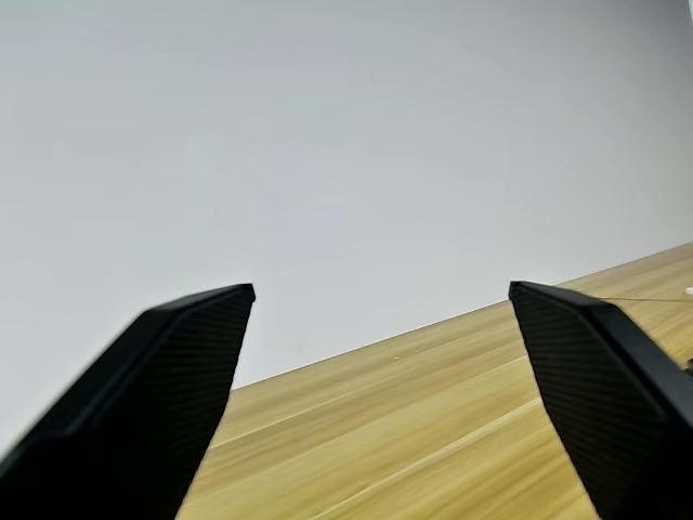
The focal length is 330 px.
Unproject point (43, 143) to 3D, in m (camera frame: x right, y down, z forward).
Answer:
(-0.468, -0.201, 0.483)

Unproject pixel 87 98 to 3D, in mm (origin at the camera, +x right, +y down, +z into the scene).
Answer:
(-420, -281, 506)

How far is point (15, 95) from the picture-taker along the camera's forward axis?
1.520 feet

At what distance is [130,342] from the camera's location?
5.9 centimetres

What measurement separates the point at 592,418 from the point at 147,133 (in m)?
0.679

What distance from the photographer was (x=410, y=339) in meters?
0.737

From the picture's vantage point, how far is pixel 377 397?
510 mm

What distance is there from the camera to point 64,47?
1.620ft

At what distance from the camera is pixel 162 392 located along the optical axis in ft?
0.197

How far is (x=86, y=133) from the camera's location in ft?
1.668

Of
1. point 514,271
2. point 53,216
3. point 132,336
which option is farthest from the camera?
point 514,271

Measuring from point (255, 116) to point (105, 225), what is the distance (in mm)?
313

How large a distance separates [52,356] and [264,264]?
1.156ft

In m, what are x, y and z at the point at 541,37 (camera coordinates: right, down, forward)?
(0.472, -0.617, 0.835)

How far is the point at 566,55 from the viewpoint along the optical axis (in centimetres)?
86.9

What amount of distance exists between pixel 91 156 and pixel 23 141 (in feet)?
0.275

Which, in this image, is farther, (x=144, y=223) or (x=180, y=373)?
(x=144, y=223)

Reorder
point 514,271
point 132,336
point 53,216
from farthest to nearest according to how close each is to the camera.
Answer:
point 514,271 > point 53,216 > point 132,336

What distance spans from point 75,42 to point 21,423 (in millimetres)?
592

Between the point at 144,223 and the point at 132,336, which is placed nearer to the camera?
the point at 132,336

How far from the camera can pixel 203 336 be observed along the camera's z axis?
0.234ft

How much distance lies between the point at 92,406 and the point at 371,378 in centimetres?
56.7
